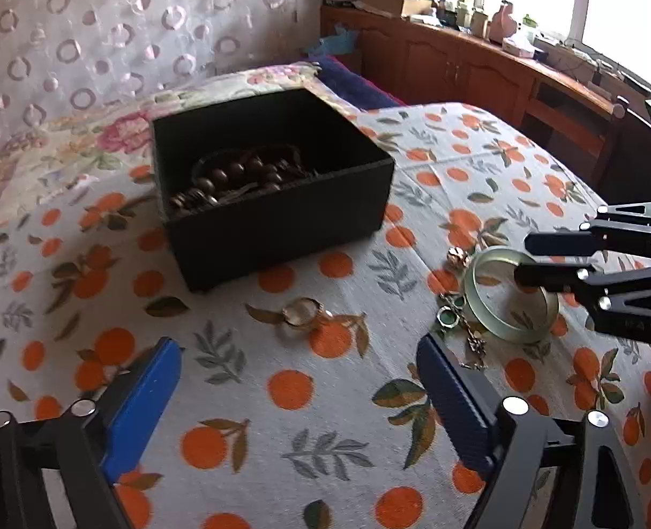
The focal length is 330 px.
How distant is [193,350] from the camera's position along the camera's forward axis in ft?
0.51

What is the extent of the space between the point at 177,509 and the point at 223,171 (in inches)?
8.15

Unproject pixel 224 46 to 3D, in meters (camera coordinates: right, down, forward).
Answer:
(-0.593, -1.323, 1.614)

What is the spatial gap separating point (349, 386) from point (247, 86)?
1.20 meters

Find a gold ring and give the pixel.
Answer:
[300, 312]

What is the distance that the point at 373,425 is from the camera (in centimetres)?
13.8

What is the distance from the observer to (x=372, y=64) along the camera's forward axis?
1630 millimetres

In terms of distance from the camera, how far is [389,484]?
119 mm

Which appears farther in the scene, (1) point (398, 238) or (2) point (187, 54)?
(2) point (187, 54)

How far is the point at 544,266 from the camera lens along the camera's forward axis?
17.2 cm

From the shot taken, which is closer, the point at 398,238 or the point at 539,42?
the point at 398,238

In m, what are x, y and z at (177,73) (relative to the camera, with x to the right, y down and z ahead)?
(-0.874, -1.144, 1.591)

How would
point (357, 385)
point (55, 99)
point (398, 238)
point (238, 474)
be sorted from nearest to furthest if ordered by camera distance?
point (238, 474) → point (357, 385) → point (398, 238) → point (55, 99)

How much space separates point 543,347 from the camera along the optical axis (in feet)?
0.54

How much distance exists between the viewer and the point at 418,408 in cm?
14.4

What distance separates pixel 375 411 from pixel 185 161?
8.66 inches

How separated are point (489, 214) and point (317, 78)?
45.91 inches

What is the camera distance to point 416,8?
4.206 ft
